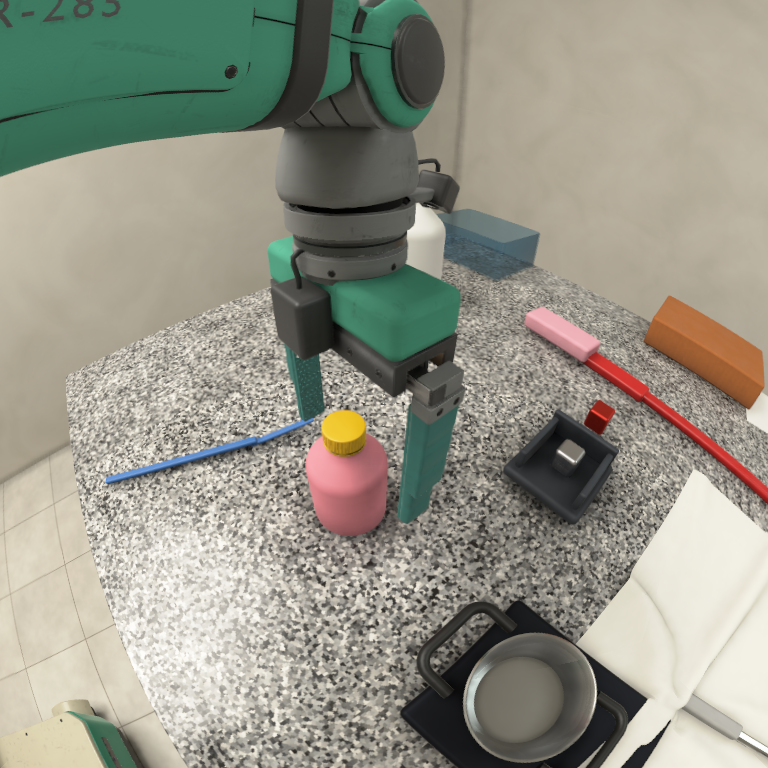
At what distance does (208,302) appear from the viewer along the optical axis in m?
1.493

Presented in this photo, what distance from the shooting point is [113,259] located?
1.109m

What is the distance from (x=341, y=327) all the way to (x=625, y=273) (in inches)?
74.30

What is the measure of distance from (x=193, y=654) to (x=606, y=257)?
205.2cm

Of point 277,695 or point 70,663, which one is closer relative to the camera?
point 277,695

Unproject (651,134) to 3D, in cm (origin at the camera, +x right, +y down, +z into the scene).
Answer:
(117.2, -109.3, 112.7)

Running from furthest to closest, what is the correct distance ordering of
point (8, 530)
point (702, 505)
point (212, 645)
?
point (8, 530)
point (702, 505)
point (212, 645)

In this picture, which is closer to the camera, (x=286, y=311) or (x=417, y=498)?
(x=286, y=311)

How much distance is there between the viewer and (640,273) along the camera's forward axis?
1.496 m

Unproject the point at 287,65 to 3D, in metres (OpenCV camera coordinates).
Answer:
(-0.029, -0.097, 0.085)

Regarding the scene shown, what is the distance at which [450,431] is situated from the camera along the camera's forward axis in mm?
219

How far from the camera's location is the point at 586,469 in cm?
37.3

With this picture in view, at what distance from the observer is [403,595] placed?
0.295 meters

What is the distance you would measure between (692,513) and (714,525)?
0.040 m

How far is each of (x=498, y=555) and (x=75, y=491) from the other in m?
1.560

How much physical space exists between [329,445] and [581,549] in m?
0.269

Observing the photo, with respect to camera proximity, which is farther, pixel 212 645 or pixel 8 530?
pixel 8 530

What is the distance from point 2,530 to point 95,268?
1140 millimetres

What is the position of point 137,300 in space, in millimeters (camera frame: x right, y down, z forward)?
(-968, -328, 1260)

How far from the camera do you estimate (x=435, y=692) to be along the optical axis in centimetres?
21.6

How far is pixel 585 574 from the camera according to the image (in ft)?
0.986

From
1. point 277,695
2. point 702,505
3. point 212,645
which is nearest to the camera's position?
point 277,695

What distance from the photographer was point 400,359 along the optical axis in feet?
0.581
